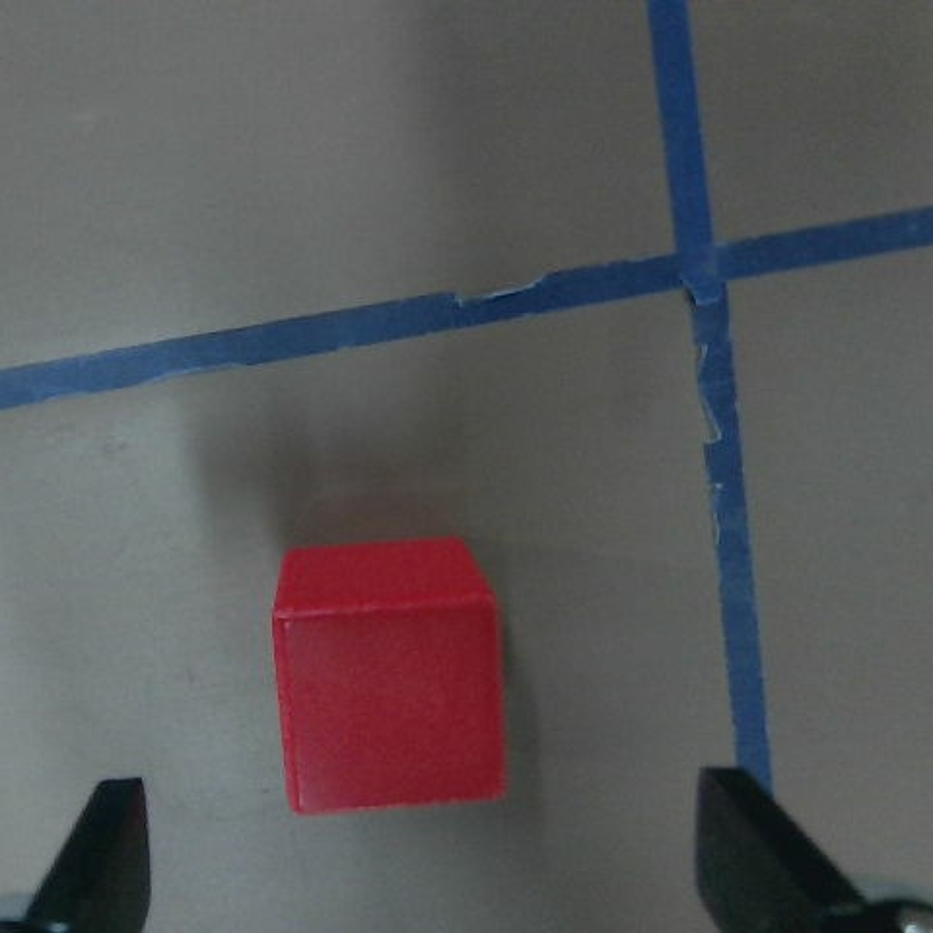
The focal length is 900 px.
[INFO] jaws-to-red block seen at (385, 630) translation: 5 mm left / 29 mm up / 2 mm forward.
